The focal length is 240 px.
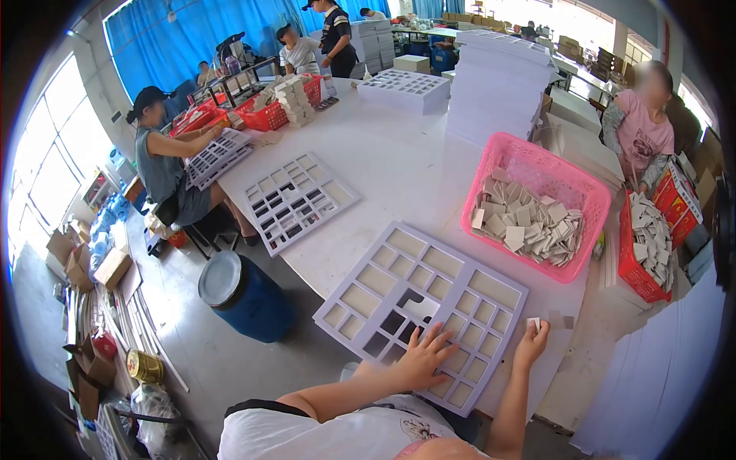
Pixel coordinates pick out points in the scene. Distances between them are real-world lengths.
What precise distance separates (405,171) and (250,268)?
2.593 ft

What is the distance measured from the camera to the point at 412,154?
0.920 metres

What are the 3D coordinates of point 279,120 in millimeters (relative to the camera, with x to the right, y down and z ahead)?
(-551, -663, 1225)

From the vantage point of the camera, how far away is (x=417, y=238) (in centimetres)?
63.3

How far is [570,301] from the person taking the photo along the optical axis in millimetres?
464

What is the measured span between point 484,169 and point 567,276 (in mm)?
386

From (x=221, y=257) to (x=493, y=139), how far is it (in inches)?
46.90

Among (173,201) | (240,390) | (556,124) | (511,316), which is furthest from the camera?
(240,390)

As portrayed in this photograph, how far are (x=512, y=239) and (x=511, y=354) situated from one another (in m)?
0.300

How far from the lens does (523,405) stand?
0.311m

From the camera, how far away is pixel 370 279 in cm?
58.8

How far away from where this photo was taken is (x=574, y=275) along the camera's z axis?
46.5cm

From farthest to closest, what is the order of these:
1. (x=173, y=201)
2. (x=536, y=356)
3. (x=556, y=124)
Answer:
(x=173, y=201)
(x=556, y=124)
(x=536, y=356)

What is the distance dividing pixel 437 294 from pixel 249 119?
1.479 meters

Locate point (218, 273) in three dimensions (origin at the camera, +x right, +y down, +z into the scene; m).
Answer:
(-0.721, 0.196, 0.926)

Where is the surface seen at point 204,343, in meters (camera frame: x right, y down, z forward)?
(-1.386, 0.926, 1.421)

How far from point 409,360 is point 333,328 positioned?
7.87 inches

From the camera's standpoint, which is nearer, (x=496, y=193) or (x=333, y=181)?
(x=496, y=193)

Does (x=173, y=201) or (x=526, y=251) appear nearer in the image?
(x=526, y=251)

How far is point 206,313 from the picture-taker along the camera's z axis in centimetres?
157.2

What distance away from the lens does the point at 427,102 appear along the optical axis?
1.100 m

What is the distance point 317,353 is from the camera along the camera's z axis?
1.257 m

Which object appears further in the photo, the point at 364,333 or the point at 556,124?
the point at 556,124
